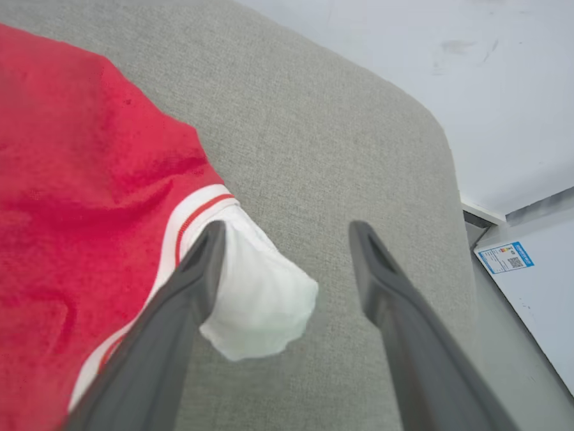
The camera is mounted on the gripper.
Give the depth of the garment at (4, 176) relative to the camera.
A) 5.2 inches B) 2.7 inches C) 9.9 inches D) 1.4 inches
A
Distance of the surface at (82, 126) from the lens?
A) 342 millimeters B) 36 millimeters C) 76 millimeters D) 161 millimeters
D
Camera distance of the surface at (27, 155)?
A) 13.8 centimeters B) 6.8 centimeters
A
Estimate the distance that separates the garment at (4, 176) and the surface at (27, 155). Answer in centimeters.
1.3 centimeters.
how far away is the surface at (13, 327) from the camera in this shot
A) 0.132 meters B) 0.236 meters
A
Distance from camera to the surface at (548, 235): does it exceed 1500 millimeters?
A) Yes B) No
B
